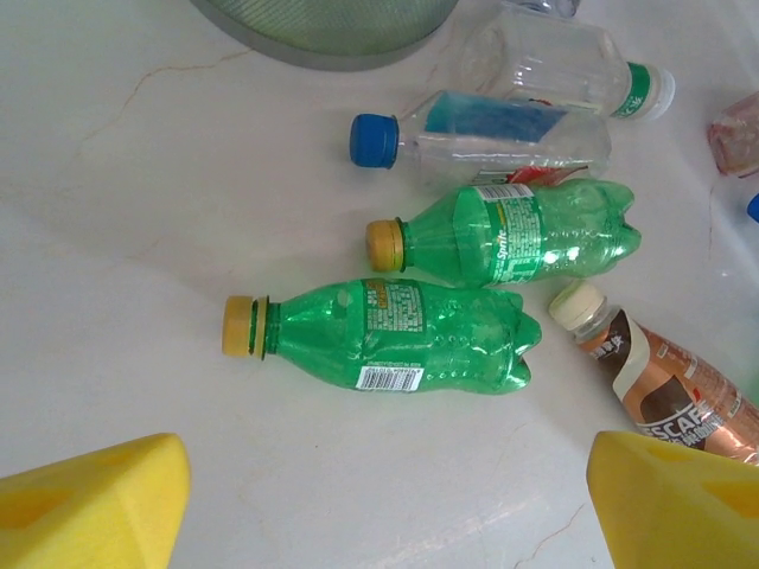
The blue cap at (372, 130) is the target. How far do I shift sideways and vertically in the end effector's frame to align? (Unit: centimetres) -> Left by 0.7 cm; up by 3.6 cm
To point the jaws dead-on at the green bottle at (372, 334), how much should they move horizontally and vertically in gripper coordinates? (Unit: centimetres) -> Left by 0.6 cm; down by 4.3 cm
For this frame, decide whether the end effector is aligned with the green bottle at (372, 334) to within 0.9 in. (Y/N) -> N
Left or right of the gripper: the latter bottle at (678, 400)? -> Right
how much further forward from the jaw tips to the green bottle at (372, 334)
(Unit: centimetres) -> 11.6 cm
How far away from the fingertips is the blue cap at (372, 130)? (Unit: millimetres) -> 207 mm
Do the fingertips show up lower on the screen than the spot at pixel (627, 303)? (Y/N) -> Y
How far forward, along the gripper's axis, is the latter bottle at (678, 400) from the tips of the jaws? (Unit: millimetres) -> 147 mm
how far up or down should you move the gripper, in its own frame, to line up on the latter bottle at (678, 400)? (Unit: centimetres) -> Down by 10.7 cm
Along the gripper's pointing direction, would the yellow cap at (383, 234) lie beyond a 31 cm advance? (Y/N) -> N
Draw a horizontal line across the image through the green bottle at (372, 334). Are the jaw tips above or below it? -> Below
